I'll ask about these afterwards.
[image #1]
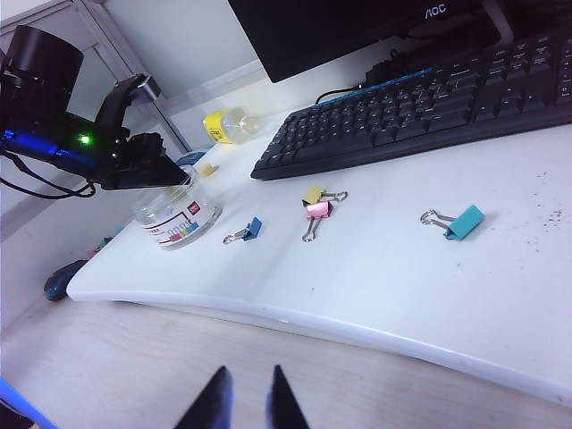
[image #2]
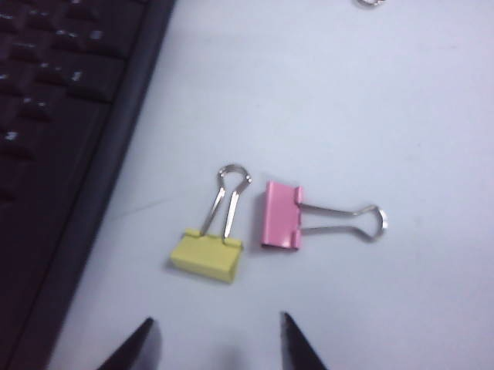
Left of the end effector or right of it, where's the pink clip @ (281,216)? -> From what I can see, right.
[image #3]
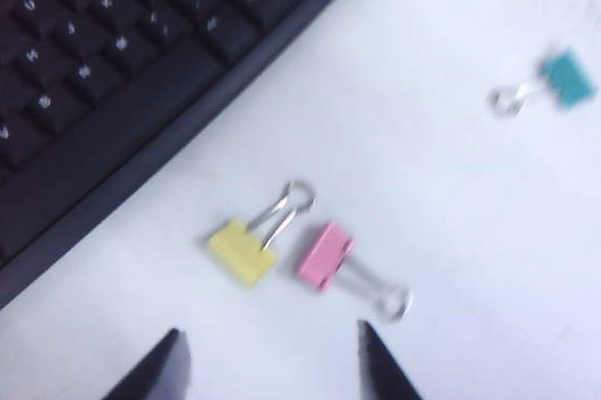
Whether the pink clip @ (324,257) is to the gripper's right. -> yes
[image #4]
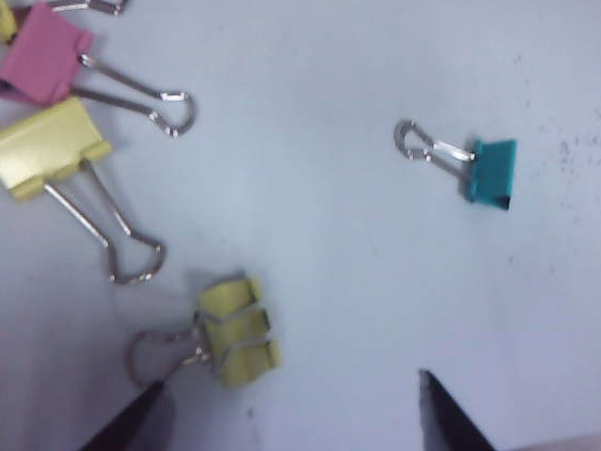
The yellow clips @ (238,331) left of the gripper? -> yes
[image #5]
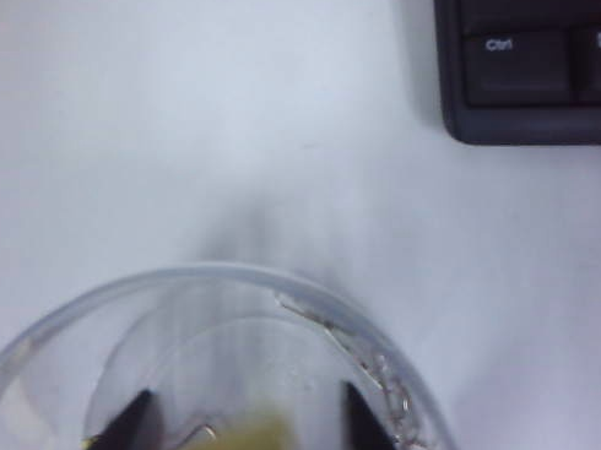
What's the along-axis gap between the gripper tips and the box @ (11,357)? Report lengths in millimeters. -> Approximately 54 millimetres.
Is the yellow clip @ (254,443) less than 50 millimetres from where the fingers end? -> no
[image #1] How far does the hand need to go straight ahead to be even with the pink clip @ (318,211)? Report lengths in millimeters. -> Estimated 281 millimetres.
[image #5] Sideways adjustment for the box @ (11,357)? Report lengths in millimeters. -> Looks like 78 millimetres to the left.
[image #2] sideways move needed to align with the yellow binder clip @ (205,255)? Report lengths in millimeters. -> I'd say 10 millimetres to the left.
